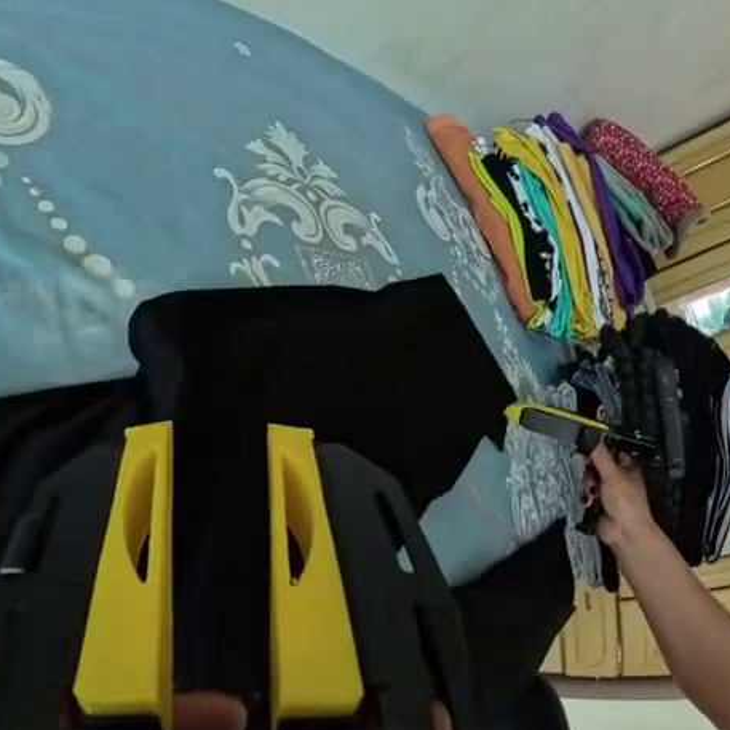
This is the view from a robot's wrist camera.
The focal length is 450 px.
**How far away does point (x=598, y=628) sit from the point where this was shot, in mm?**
about 1622 mm

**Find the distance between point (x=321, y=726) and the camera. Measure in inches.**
about 2.2 in

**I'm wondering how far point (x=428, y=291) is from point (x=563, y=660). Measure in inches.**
about 73.4 in

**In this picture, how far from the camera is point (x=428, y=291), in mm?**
about 547 mm

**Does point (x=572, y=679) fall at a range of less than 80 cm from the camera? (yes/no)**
no

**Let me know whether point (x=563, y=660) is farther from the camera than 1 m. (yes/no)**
yes

